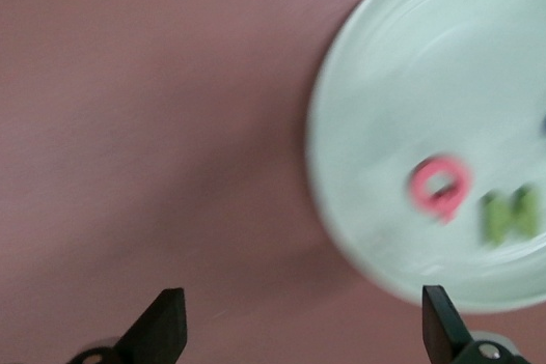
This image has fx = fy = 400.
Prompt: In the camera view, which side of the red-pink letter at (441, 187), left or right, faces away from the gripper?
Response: right

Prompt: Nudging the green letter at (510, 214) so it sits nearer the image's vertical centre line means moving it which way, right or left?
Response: left

